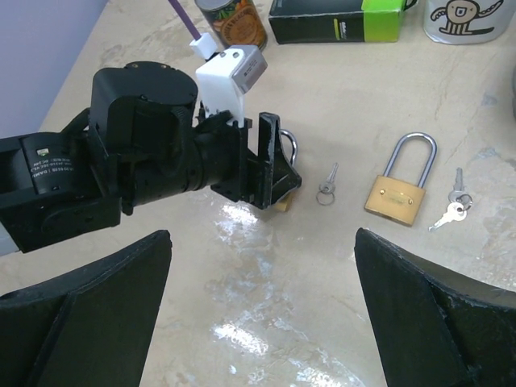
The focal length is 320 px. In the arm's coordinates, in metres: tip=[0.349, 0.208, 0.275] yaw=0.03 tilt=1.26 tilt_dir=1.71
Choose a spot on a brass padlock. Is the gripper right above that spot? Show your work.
Brass padlock: at (395, 199)
Spot straight below the gripper: (336, 287)
Offset right in the image ≈ 0.078 m
Offset up in the image ≈ 0.094 m
Image right, in the arm's axes = (cos(yaw), sin(yaw)) = (cos(0.03), sin(0.03)) = (1.000, 0.030)
Image up, in the arm's axes = (-sin(yaw), cos(yaw)) = (-0.030, 1.000)
Move = offset right × image right + offset up × image up = 0.078 × (1.000, 0.030) + 0.094 × (-0.030, 1.000) = (0.075, 0.096) m
Goal = tip + move = (0.349, 0.208) + (0.075, 0.096) = (0.424, 0.304) m
Distance to move = √(0.075² + 0.096²) = 0.122 m
Lined up (within 0.02 m)? 0.122 ≥ 0.02, so no
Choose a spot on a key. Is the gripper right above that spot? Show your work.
Key: at (455, 213)
Spot straight below the gripper: (336, 287)
Offset right in the image ≈ 0.140 m
Offset up in the image ≈ 0.075 m
Image right, in the arm's axes = (cos(yaw), sin(yaw)) = (cos(0.03), sin(0.03)) = (1.000, 0.030)
Image up, in the arm's axes = (-sin(yaw), cos(yaw)) = (-0.030, 1.000)
Move = offset right × image right + offset up × image up = 0.140 × (1.000, 0.030) + 0.075 × (-0.030, 1.000) = (0.138, 0.079) m
Goal = tip + move = (0.349, 0.208) + (0.138, 0.079) = (0.487, 0.287) m
Distance to move = √(0.138² + 0.079²) = 0.159 m
Lined up (within 0.02 m)? 0.159 ≥ 0.02, so no
